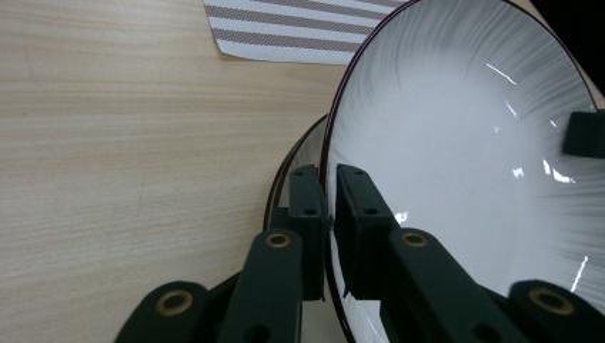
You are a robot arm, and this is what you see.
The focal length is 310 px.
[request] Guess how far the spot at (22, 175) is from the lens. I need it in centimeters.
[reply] approximately 12.6 cm
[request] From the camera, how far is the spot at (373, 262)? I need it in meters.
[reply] approximately 0.077 m
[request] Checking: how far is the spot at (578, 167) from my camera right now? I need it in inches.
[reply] approximately 6.8 in
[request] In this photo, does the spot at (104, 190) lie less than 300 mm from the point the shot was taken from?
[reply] yes
